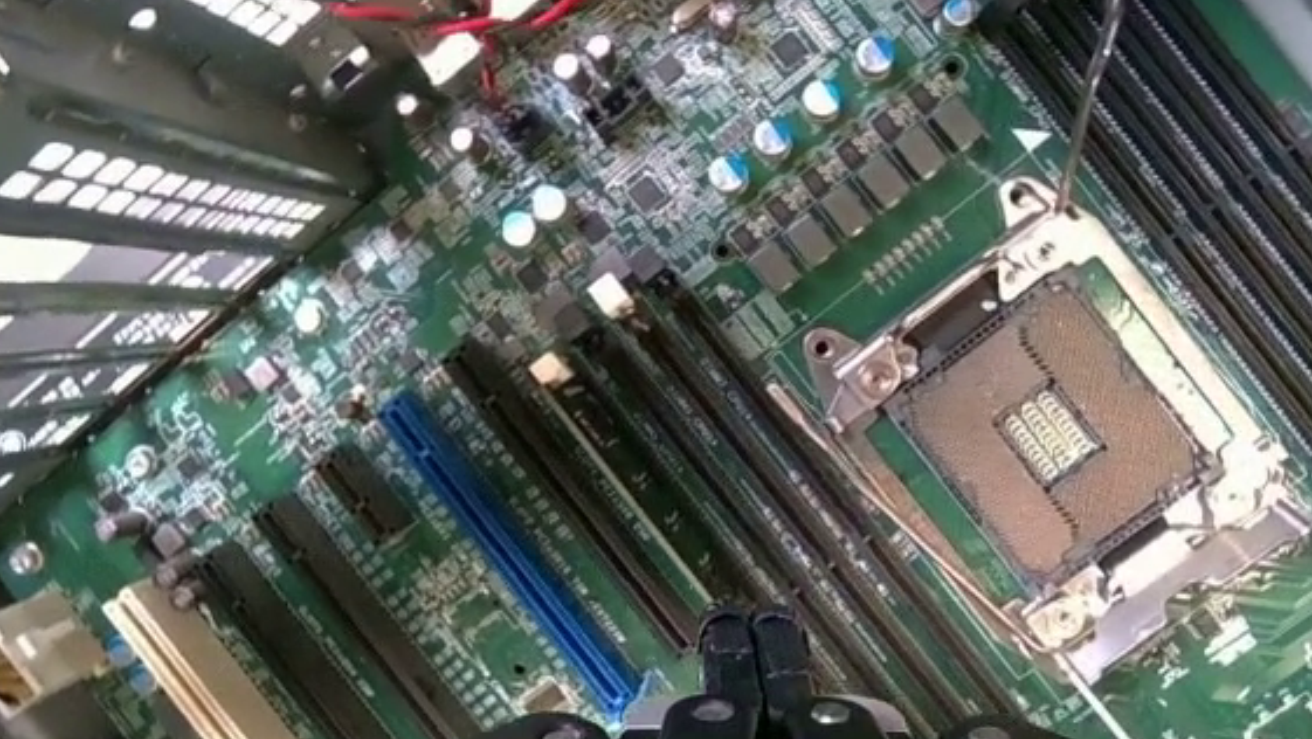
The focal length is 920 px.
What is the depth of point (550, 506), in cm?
22.2
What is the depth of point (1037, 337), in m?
0.209
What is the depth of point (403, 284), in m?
0.224
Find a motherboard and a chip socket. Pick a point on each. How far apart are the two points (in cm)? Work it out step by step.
Motherboard: pixel (740, 312), depth: about 21.7 cm
Chip socket: pixel (1062, 450), depth: about 21.1 cm
Difference across the image: about 8.1 cm
Depth difference = 21.7 - 21.1 = 0.6 cm
Straight-line distance = sqrt(difference across the image^2 + depth difference^2) = sqrt(8.1^2 + 0.6^2) = 8.1 cm
